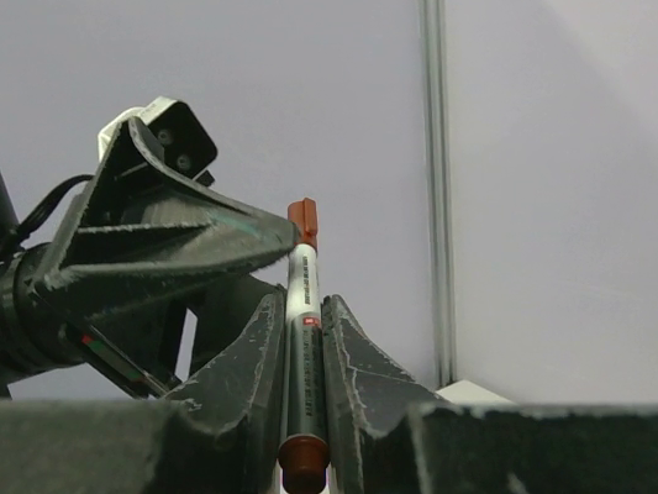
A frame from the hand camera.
[INFO] camera-to-point at x=411, y=389 distance: 83 mm
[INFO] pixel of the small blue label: Not in this picture
[INFO] pixel of the marker: x=300, y=316
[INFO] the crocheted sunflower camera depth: No crocheted sunflower visible
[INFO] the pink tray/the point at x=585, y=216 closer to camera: Not in view
[INFO] camera range to the point at x=252, y=335: 109 mm
